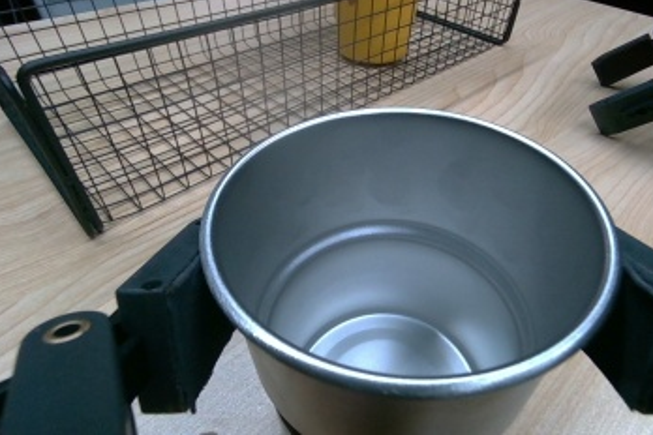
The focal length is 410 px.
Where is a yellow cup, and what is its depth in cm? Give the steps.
Pixel: (376, 15)
Edge pixels: (338, 24), (411, 24)
Apparent span = 411 - 338 = 73 px
True span ≈ 5.7 cm
Depth = focal length · true span / apparent span = 410 · 5.7 / 73 = 32.0 cm
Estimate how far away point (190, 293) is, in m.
0.069
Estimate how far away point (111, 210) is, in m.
0.201
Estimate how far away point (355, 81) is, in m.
0.307
